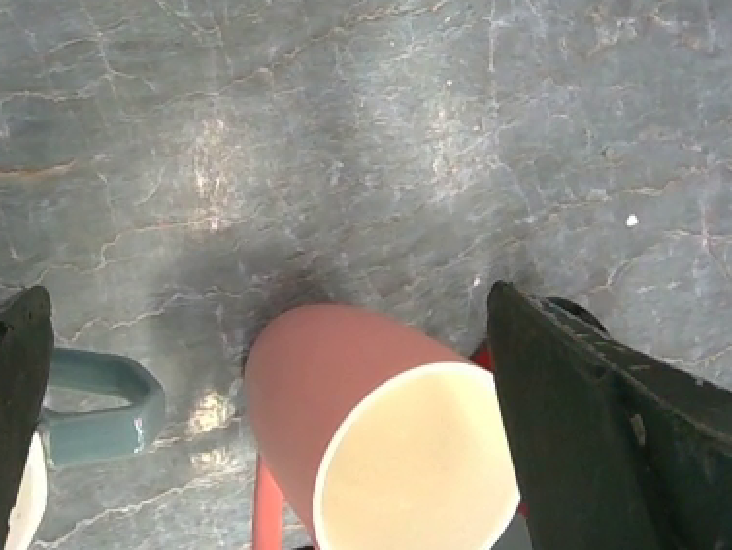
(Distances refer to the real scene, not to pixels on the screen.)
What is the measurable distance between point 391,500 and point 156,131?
0.540 ft

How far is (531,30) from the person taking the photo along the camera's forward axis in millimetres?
357

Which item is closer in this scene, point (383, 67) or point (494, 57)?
point (383, 67)

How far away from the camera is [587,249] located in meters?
0.41

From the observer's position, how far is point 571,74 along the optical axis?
0.37 m

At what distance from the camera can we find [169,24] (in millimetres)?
279

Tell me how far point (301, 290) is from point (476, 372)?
104 mm

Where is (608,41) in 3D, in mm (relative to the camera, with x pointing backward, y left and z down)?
(-379, -118, -115)

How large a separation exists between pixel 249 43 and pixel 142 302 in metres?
0.11

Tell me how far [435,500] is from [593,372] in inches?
7.78

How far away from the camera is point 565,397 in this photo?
115 millimetres

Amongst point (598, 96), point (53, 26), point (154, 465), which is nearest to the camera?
point (53, 26)

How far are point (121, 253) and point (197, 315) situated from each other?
0.04 meters

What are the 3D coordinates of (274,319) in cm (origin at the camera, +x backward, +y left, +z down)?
(-33.1, 4.0, 1.9)

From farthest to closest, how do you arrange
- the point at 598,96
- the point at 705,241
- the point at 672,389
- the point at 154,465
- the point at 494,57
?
the point at 705,241 → the point at 598,96 → the point at 494,57 → the point at 154,465 → the point at 672,389

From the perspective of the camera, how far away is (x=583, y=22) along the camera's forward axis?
0.37m

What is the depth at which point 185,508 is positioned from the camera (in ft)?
1.10

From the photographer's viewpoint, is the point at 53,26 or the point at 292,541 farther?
the point at 292,541

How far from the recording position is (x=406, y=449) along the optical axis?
303 millimetres

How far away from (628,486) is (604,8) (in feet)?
1.08

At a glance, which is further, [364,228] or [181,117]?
[364,228]

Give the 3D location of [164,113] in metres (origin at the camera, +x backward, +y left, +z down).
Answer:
(-0.287, 0.079, -0.063)

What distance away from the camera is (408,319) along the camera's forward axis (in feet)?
1.20
